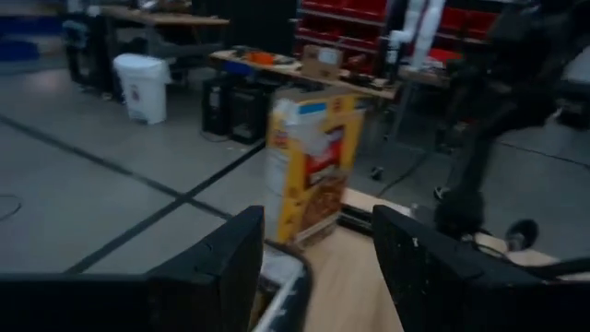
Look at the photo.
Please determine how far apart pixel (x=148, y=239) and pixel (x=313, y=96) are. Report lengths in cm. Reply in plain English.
The distance separating pixel (x=148, y=239) and pixel (x=313, y=96) is roughly 160.7 centimetres.
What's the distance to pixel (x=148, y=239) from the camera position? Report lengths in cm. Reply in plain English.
The camera is separated from pixel (x=148, y=239) by 171.6 centimetres.
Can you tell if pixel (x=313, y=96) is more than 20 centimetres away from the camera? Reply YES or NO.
YES
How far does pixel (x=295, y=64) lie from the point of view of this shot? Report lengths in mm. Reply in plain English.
Measured from the camera, pixel (x=295, y=64) is 2920 millimetres away.
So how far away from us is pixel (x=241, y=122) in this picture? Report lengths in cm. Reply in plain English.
Relative to the camera, pixel (x=241, y=122) sits at a depth of 298.4 centimetres.
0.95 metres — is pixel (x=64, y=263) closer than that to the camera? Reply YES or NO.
NO
